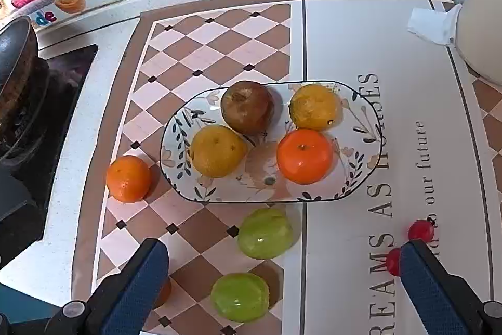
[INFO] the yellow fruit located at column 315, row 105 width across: 0.058 m
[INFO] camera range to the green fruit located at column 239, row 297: 0.299 m
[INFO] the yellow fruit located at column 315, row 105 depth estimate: 0.360 m
